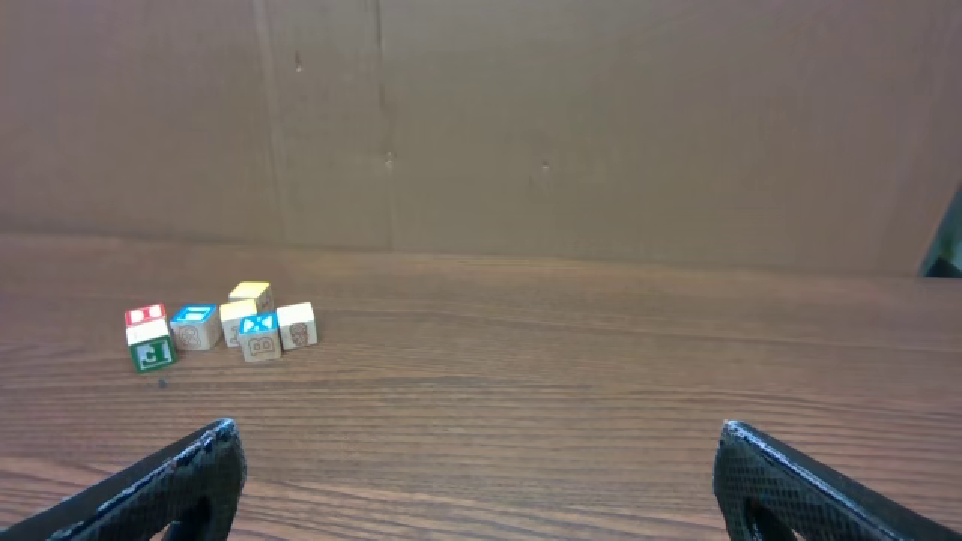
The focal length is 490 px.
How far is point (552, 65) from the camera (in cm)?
53.8
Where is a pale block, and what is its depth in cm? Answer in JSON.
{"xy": [196, 323], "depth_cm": 42.6}
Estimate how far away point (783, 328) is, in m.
0.485
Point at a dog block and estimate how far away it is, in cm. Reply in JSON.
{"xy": [295, 314], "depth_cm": 44.1}
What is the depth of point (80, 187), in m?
0.668
